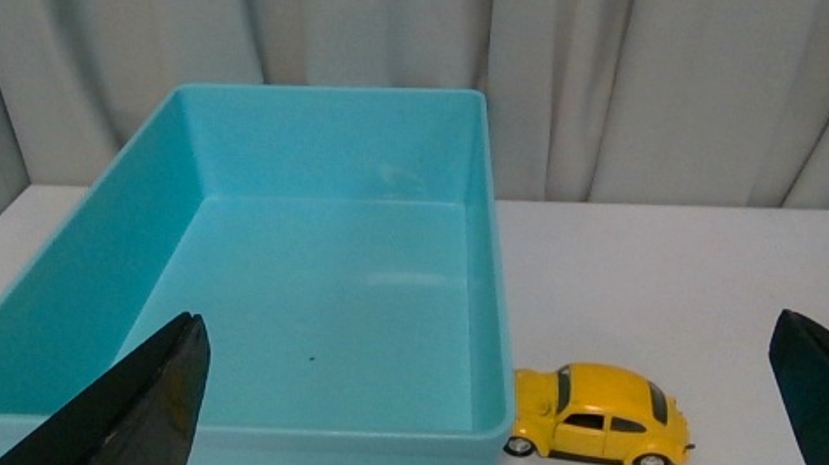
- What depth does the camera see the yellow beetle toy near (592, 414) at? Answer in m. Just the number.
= 0.36
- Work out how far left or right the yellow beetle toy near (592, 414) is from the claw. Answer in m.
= 0.08 to the right
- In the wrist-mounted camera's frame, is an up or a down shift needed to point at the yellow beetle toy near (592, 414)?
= down
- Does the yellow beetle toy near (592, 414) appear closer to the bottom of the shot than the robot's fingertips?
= yes
